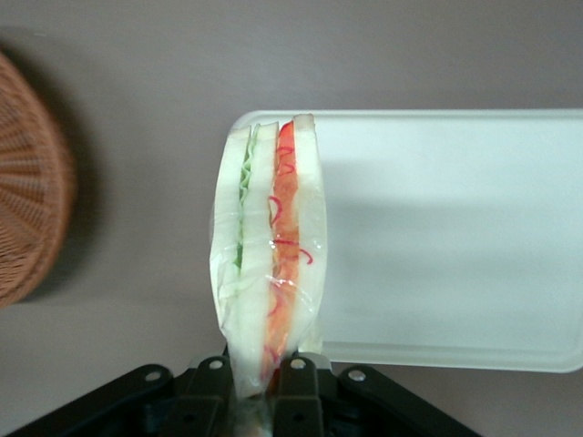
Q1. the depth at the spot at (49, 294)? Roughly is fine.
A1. 410 millimeters

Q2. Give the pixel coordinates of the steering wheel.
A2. steering wheel not found

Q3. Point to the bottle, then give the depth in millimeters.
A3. not in the image

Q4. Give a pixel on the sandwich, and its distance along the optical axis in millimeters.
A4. (269, 245), 141 millimeters

